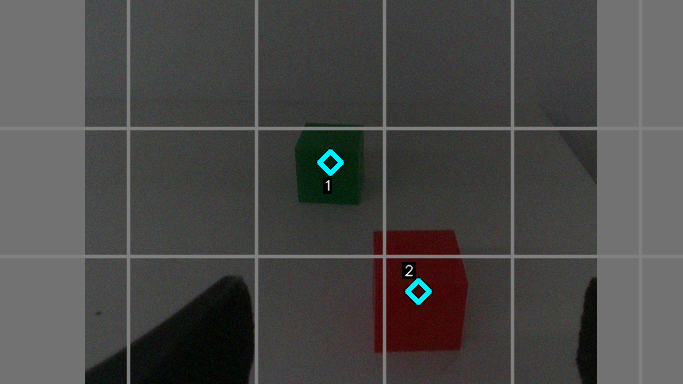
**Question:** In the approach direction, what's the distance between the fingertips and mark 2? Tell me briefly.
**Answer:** Roughly 14.7 centimetres.

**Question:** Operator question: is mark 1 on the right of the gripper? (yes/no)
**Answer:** No

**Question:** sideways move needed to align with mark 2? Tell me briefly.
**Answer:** 0.9 centimetres right, roughly.

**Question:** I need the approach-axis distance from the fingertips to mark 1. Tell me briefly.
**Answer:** About 30.3 centimetres along the axis.

